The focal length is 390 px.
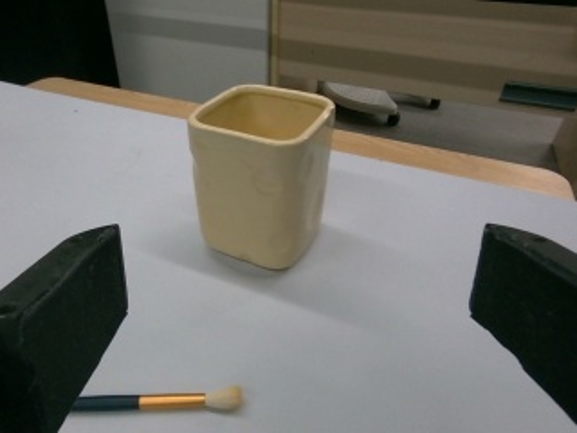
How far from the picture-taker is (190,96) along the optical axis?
1.655 m

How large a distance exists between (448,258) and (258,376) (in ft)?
0.566

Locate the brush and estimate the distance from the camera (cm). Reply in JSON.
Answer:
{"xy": [159, 399], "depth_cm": 20.2}

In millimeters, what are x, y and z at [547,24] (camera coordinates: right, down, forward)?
(711, -530, 1122)

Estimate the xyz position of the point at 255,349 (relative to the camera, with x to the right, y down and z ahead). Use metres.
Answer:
(-0.020, 0.080, 0.236)

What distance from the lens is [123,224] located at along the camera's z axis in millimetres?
323

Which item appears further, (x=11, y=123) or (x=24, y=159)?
(x=11, y=123)

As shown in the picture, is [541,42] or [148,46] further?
[148,46]

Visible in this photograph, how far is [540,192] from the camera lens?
42.3cm

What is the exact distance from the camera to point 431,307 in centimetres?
26.9

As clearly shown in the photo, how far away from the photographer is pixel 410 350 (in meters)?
0.241

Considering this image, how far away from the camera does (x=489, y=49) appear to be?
121.3 cm

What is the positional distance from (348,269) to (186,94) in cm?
155.2

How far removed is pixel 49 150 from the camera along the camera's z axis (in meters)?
0.420

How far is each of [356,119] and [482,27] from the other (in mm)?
798

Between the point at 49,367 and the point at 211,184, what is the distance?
19.7cm

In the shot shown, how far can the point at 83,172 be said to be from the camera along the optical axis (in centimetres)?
38.8

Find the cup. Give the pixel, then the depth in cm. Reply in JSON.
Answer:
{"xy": [262, 177], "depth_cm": 23.4}

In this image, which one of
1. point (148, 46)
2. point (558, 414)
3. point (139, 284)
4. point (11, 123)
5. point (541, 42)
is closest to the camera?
point (558, 414)
